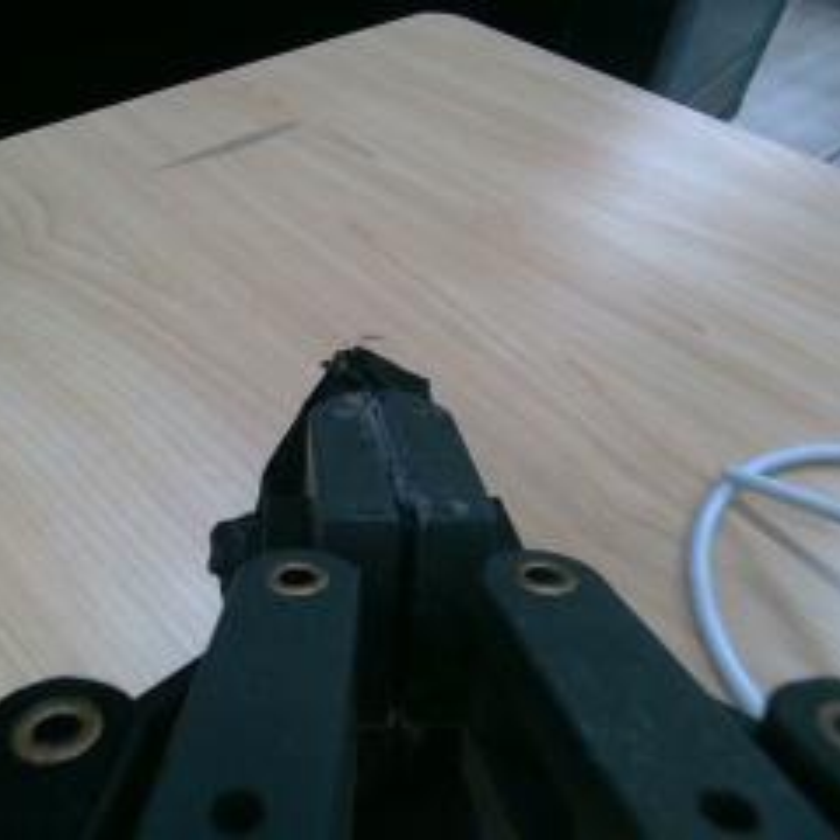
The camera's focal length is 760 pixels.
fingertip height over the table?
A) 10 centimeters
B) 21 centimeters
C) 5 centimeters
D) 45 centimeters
A) 10 centimeters
